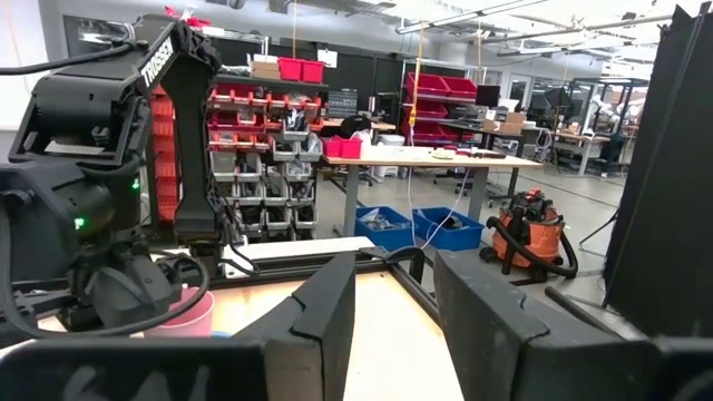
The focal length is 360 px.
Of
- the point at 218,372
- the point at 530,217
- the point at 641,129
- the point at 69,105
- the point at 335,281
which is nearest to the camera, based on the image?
the point at 218,372

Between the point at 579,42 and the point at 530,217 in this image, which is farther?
the point at 579,42

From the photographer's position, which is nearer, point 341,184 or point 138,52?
point 138,52

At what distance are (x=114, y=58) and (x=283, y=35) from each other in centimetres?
503.6

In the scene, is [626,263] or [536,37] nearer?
[626,263]

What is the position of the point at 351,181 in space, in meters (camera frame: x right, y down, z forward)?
(-0.050, -0.154, 2.608)

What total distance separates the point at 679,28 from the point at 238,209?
2662 mm

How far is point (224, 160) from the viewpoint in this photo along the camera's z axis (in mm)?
2080

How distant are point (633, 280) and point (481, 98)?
2.942m

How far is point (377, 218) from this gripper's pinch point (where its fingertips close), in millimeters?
2800

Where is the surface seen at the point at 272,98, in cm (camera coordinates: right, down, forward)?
(-50.2, -60.6, 209.9)

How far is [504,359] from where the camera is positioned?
6.5 centimetres

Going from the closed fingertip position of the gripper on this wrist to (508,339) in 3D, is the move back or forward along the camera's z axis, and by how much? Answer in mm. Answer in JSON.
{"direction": "back", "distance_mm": 46}

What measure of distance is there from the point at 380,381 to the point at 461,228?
2.443 metres

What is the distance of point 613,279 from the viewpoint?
2212 millimetres

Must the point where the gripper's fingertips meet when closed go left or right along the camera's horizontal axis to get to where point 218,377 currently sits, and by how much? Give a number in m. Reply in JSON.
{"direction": "left", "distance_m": 0.024}

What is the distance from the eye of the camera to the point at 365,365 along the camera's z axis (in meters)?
0.493

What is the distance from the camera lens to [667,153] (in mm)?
1874

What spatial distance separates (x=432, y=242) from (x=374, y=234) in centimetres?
49.4

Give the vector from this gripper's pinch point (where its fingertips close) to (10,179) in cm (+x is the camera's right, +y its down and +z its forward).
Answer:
(-22.0, -3.2, 10.6)

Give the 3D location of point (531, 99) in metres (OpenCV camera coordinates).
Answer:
(2.485, -1.471, 5.132)

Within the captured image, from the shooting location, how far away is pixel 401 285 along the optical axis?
708mm

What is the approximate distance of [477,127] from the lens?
13.069 feet

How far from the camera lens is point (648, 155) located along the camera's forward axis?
2.014 m

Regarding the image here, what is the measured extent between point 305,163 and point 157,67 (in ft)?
6.141

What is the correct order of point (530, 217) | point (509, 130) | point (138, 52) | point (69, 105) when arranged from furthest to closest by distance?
point (509, 130) > point (530, 217) > point (138, 52) > point (69, 105)

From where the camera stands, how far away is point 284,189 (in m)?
2.269
